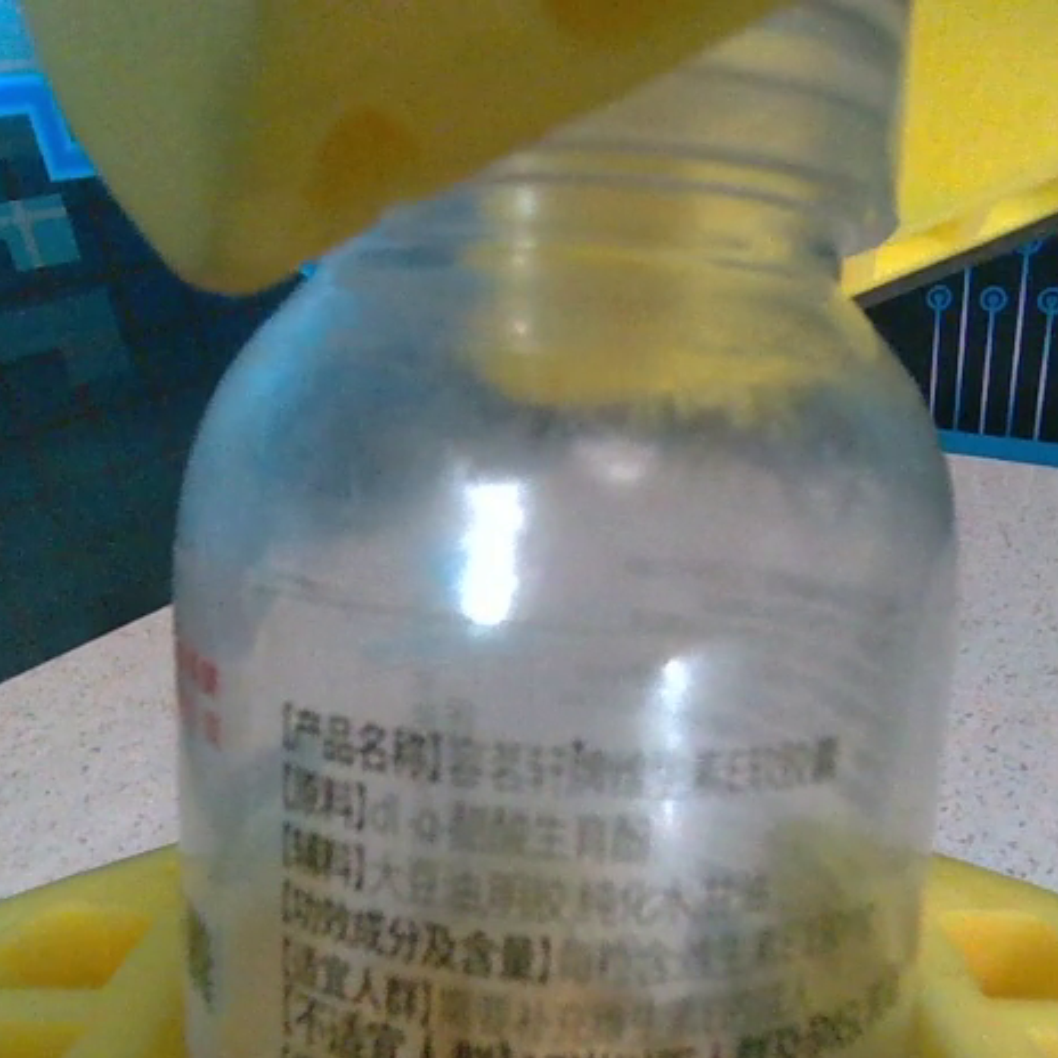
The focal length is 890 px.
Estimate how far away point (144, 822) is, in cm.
36.4
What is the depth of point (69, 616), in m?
0.508
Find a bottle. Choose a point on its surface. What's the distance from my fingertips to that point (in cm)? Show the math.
Where the fingertips would meet: at (538, 872), depth ≈ 9.3 cm
Bottle: at (564, 530), depth ≈ 4.9 cm
Forward = object depth - fingertip depth = 4.9 - 9.3 = -4.4 cm
Right of the fingertips ≈ 0.1 cm
Down from the fingertips ≈ -3.5 cm
Distance = √(forward² + right² + down²) = √((-4.4)² + 0.1² + (-3.5)²) = 5.6 cm
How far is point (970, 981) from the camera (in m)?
0.060
